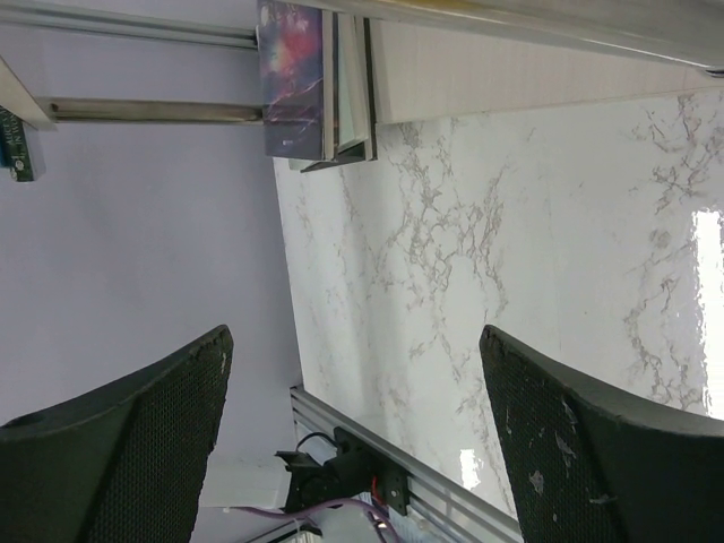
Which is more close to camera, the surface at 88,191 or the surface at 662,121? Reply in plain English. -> The nearer one is the surface at 662,121.
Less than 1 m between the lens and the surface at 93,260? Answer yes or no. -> yes
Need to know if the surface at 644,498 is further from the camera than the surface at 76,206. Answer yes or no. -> no
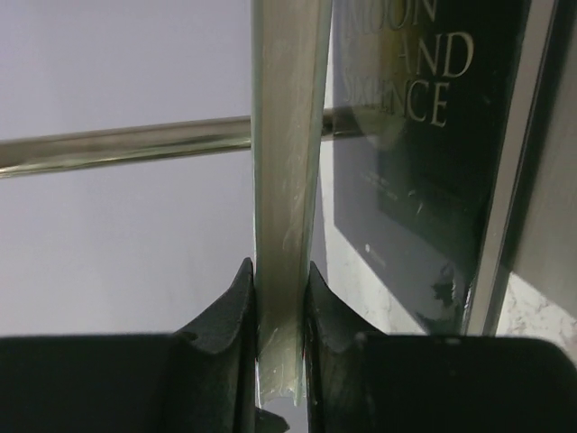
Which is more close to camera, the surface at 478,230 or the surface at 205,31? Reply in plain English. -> The nearer one is the surface at 478,230.
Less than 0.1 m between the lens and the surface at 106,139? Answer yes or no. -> no
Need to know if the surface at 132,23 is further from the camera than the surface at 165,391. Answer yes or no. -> yes
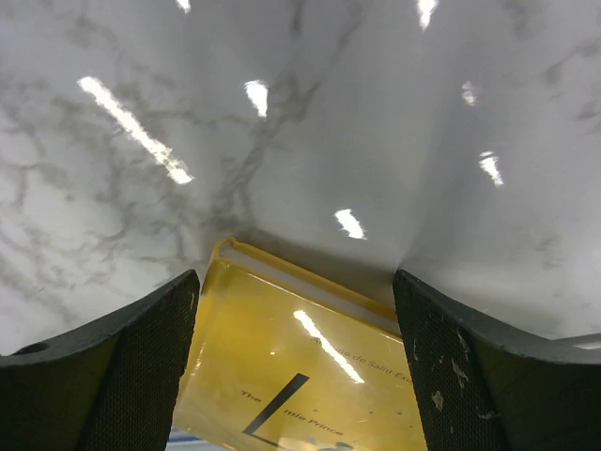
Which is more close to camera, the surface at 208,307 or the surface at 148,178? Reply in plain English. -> The nearer one is the surface at 148,178.
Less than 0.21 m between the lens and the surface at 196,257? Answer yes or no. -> yes
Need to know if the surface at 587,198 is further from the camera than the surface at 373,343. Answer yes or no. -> no
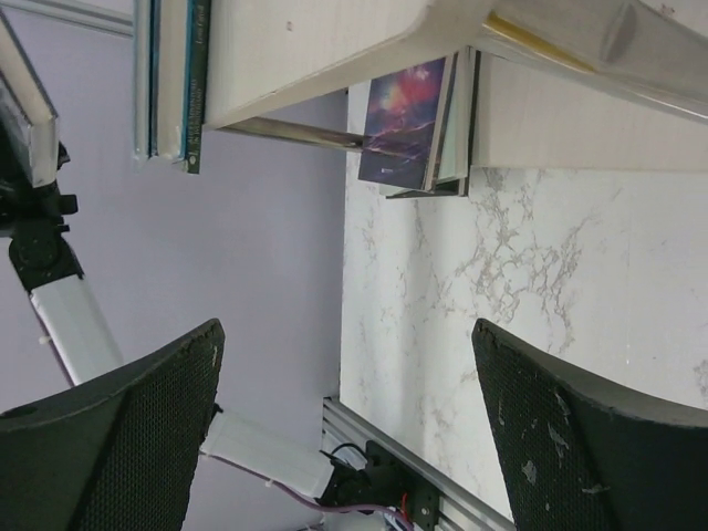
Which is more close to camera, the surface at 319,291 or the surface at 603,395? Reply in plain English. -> The nearer one is the surface at 603,395.
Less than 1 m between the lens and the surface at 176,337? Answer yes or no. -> yes
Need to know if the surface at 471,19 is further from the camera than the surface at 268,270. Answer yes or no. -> no
